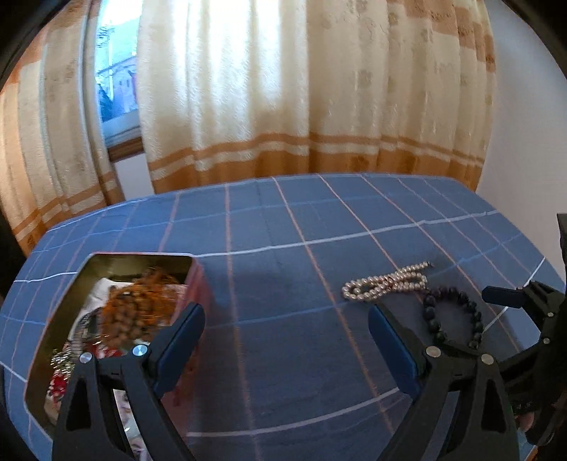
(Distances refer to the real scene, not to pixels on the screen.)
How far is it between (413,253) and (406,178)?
0.29 m

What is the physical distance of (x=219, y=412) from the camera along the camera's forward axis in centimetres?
11.3

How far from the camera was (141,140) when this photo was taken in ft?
1.95

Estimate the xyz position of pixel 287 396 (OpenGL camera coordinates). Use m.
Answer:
(0.002, -0.105, -0.125)

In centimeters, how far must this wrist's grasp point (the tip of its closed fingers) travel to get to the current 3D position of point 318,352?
5.9

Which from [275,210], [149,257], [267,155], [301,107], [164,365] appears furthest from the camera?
[267,155]

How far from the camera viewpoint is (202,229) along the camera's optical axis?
0.916ft

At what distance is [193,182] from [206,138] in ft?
0.58

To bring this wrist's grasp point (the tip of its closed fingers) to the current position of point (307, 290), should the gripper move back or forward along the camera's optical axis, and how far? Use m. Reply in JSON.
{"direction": "forward", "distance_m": 0.072}

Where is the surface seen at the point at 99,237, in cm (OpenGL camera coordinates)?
(-31.0, 1.2, -26.6)

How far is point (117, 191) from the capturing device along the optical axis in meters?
0.64

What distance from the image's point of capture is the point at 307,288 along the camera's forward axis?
205mm

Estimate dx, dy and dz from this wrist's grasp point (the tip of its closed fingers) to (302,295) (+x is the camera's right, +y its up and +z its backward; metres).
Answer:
(0.016, -0.012, -0.068)

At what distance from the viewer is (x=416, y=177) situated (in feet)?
1.49

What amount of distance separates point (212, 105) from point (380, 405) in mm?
734

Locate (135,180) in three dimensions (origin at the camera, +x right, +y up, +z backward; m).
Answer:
(-0.578, 0.249, -0.672)

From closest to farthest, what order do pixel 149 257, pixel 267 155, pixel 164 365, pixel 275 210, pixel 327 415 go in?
pixel 164 365, pixel 327 415, pixel 149 257, pixel 275 210, pixel 267 155

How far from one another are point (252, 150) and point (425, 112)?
2.678ft

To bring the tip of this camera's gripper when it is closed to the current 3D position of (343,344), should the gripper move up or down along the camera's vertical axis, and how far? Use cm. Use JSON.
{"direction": "down", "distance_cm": 4.5}

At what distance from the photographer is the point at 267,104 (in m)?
0.63

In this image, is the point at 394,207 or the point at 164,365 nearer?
the point at 164,365

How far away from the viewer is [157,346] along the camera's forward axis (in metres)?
0.07

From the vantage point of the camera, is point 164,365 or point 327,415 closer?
point 164,365

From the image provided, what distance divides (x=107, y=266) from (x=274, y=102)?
69.6 centimetres

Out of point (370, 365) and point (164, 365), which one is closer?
point (164, 365)

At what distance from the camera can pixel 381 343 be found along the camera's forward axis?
0.09 metres

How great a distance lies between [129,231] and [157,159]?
16.87 inches
